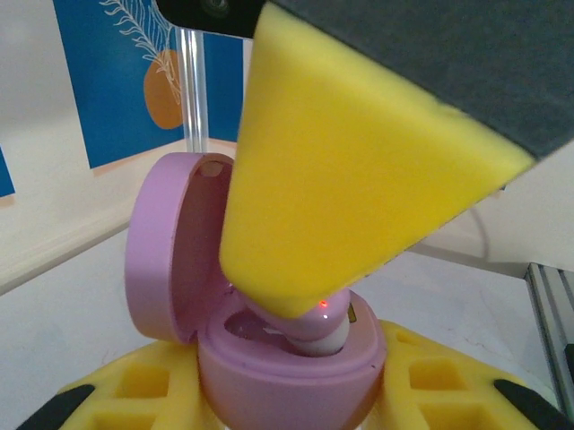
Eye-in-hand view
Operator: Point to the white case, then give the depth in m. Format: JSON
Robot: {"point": null, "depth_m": null}
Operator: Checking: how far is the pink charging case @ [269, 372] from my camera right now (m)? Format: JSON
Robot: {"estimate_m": 0.057}
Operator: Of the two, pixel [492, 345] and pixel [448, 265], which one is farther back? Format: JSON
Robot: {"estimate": "pixel [448, 265]"}
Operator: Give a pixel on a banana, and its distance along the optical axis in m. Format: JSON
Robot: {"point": null, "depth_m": null}
